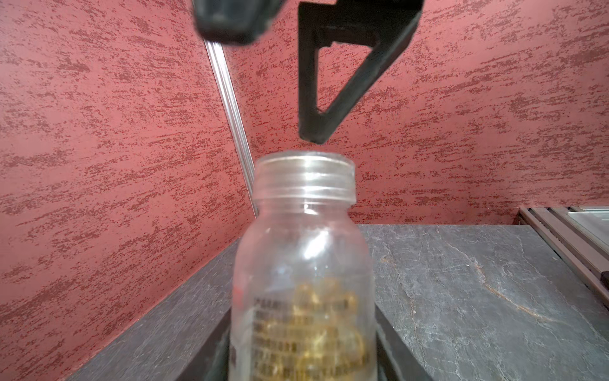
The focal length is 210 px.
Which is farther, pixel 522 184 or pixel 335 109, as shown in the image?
pixel 522 184

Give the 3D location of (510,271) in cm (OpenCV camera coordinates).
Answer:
(32.9, 12.2, 33.8)

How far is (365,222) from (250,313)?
63.3 centimetres

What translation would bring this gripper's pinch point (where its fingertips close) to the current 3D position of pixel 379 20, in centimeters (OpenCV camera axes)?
(4.1, -13.4, 1.8)

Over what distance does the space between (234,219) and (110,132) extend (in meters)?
0.380

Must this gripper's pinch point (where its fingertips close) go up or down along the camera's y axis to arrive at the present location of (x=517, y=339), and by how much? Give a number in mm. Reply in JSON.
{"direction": "down", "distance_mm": 114}

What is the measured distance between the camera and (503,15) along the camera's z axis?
0.401 metres

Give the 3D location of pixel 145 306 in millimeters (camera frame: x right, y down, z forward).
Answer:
(-346, 241, 473)

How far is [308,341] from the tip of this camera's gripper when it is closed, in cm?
4.1

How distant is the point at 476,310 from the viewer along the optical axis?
0.966 feet

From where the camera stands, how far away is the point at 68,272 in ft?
1.211

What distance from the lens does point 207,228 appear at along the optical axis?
0.618 metres

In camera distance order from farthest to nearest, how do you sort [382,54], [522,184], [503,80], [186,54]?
[186,54] → [522,184] → [503,80] → [382,54]

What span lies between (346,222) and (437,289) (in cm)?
36.0

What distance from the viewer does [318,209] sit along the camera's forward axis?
69mm

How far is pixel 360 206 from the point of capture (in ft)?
2.121

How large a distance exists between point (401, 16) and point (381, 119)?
0.469 m

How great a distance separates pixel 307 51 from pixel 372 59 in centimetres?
3.7

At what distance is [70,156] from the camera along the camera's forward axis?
37.9cm

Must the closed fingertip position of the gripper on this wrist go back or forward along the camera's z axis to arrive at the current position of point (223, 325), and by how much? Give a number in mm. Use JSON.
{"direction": "back", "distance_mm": 17}

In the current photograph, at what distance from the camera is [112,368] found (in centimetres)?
34.0

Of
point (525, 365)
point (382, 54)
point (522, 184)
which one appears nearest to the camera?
point (382, 54)

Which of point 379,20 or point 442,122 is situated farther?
point 442,122

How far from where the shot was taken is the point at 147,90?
49.9 cm

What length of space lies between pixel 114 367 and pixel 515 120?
0.846 m

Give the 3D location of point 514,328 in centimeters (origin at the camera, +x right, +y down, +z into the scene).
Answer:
(26.0, 16.0, 26.3)
